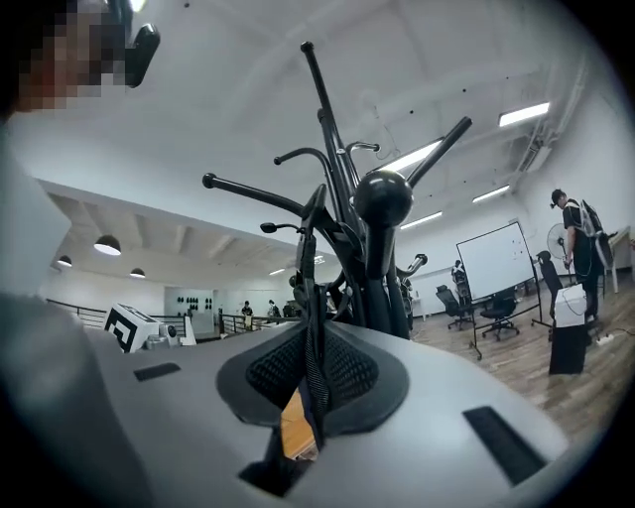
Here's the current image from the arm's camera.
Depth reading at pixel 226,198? 1.6m
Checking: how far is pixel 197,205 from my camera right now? 1.3m
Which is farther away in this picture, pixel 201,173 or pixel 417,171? pixel 201,173
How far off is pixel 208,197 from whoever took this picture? 1.4m
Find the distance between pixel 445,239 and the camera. 3.8m
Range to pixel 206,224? 1.4m
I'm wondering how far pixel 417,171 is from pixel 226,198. 1.9m
